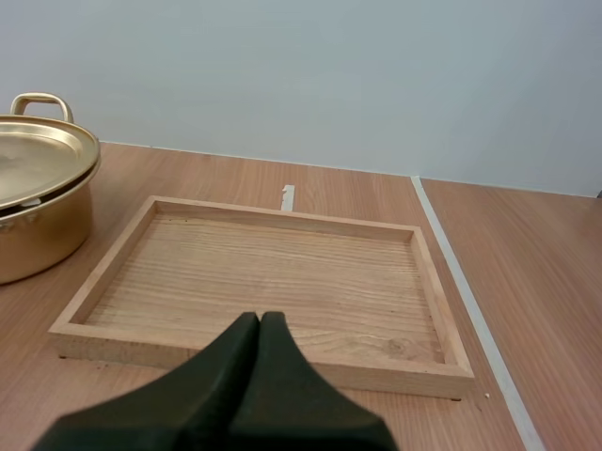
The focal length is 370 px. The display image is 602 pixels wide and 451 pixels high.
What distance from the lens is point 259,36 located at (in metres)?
0.40

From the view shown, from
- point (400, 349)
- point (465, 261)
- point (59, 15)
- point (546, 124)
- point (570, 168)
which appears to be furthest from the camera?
point (570, 168)

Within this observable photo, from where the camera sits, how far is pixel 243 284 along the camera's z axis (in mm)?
288

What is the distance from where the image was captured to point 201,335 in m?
0.24

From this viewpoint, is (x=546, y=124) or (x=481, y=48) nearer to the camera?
(x=481, y=48)

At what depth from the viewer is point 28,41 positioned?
40.7 cm

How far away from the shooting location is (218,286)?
284 mm

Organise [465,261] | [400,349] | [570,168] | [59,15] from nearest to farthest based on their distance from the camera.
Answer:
[400,349] < [465,261] < [59,15] < [570,168]

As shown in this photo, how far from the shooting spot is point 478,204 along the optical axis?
45.0 cm

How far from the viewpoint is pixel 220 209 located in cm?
34.3

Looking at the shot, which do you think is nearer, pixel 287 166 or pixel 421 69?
pixel 421 69

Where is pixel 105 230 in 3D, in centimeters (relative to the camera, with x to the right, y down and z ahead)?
(-18.2, 0.1, 33.4)

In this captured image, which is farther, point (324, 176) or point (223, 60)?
point (324, 176)

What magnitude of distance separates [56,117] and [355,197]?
1.282 ft

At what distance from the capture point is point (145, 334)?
0.22m

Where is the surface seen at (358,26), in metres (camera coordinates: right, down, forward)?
(0.059, -0.218, 0.388)

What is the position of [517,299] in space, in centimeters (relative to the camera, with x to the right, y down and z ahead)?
(18.9, 6.2, 31.9)

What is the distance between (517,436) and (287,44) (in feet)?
1.33

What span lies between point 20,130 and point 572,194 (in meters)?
0.65

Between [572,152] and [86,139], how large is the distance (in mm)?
557

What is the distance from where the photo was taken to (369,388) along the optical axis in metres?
0.23

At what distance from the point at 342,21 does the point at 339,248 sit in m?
0.24

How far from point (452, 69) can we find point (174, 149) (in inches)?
13.99
